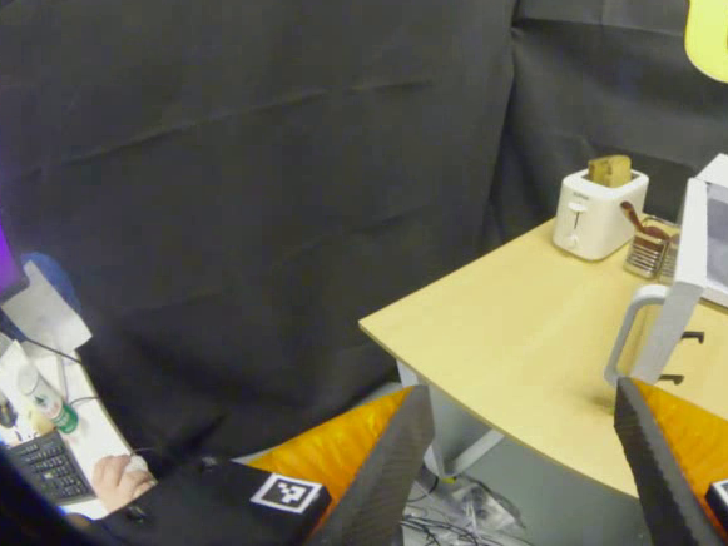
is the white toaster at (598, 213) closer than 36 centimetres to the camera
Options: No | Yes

No

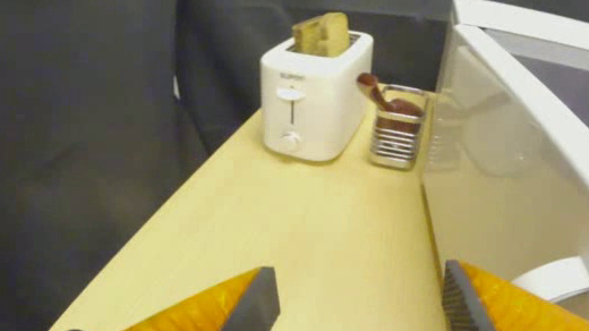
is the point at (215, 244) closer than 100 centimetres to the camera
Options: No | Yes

Yes

